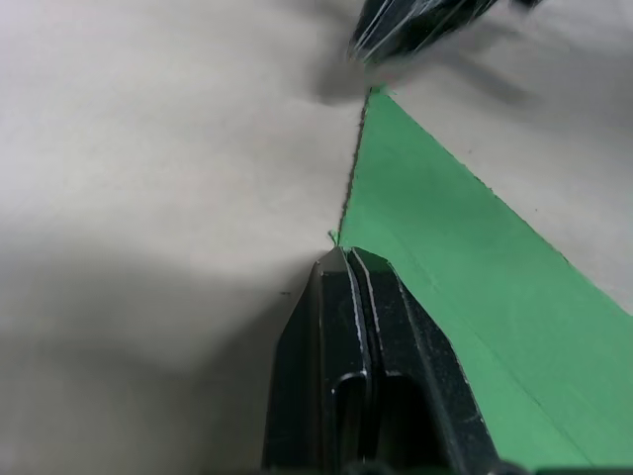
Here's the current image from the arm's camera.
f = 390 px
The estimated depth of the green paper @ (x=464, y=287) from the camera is 10.2 cm.
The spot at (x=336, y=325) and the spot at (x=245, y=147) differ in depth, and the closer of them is the spot at (x=336, y=325).
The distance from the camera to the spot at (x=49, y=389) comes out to 7.6 cm.
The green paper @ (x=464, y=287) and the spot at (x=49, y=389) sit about 9.6 cm from each other.
